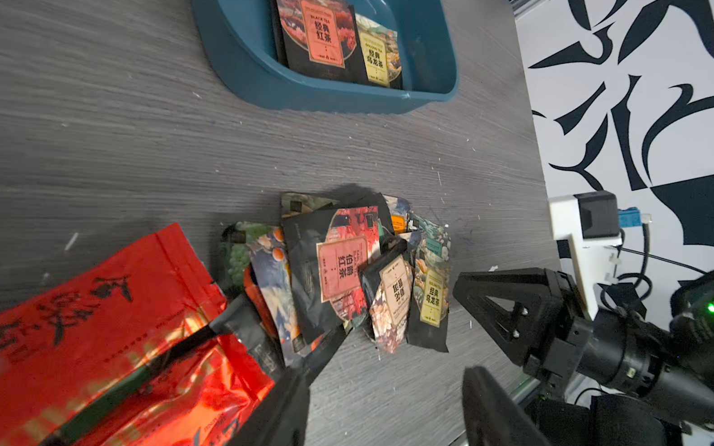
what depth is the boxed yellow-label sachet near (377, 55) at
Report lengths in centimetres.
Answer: 32.2
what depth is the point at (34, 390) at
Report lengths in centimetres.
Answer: 13.3
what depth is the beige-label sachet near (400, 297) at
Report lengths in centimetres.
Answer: 26.6
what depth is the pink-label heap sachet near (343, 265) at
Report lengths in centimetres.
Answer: 22.4
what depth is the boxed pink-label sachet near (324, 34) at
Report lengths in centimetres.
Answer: 26.4
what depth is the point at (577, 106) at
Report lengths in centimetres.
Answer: 63.0
